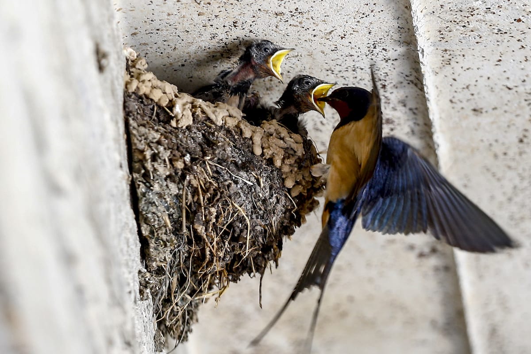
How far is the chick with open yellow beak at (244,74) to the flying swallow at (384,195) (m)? 0.123 metres
